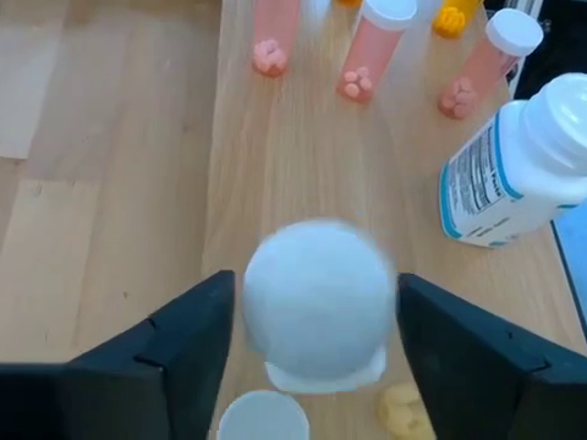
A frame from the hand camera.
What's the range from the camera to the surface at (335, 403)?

17.9 cm from the camera.

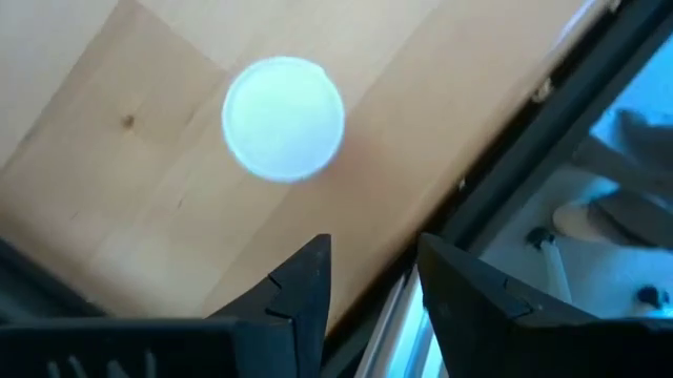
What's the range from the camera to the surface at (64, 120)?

13.7 cm from the camera.

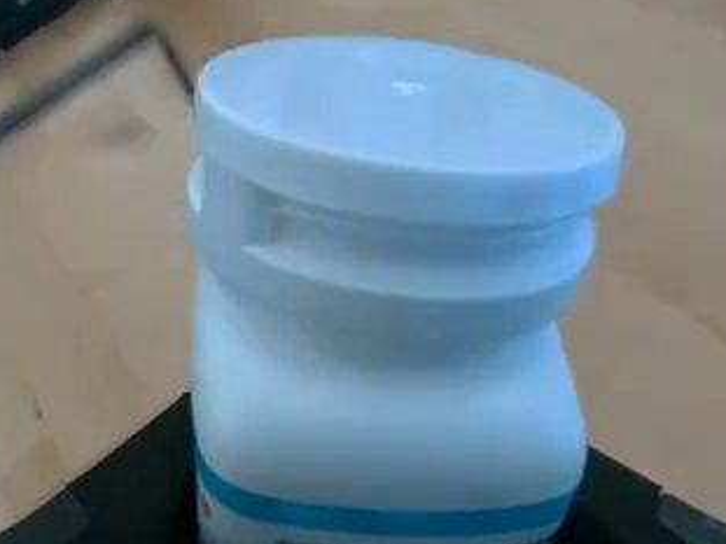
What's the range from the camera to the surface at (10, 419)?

35.6 cm from the camera.

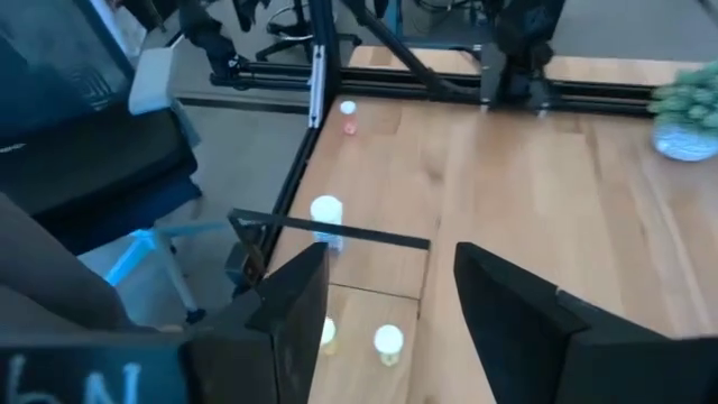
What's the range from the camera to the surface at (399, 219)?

55.6 cm from the camera.

